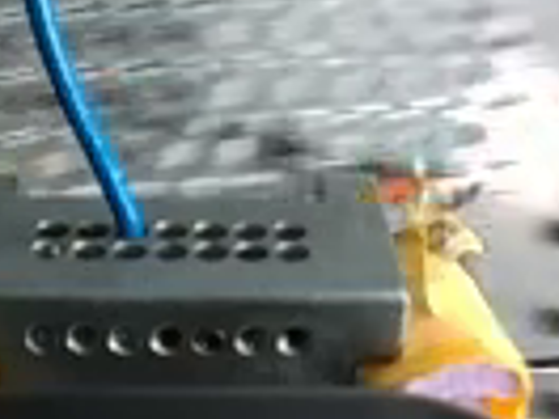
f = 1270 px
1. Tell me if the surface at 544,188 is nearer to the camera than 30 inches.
yes
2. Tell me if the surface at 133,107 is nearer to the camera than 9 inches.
no
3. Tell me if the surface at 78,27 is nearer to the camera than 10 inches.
no
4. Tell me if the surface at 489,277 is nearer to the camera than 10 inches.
no
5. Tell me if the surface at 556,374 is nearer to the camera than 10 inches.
no
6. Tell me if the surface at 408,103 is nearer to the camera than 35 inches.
yes
